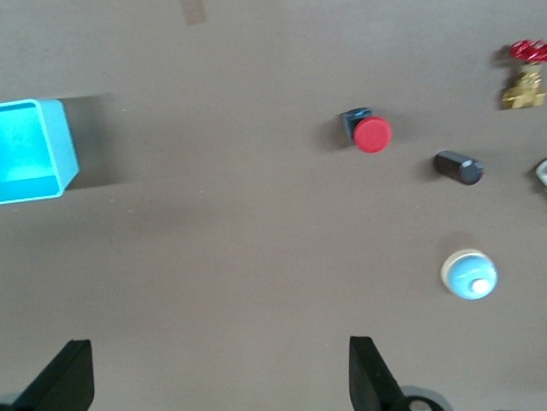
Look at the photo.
Alignment to the red button seen at 370,134, two components please: lateral and vertical. Round it. Spell it out.
Right thirteen centimetres / up nine centimetres.
Ignoring left-right and up-down, how far ahead of the fingers along the tool axis is the red button seen at 370,134? Round it. Spell it out.
Twenty-nine centimetres.
